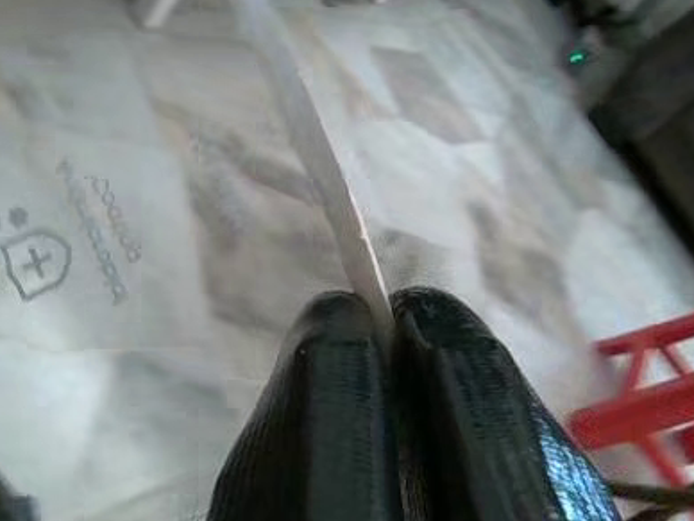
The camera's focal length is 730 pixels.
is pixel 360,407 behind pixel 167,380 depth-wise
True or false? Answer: False.
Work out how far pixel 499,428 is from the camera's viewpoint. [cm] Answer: 6.5cm.
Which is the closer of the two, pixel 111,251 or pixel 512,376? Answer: Pixel 512,376.
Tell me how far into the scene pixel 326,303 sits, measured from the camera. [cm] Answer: 8.4cm.
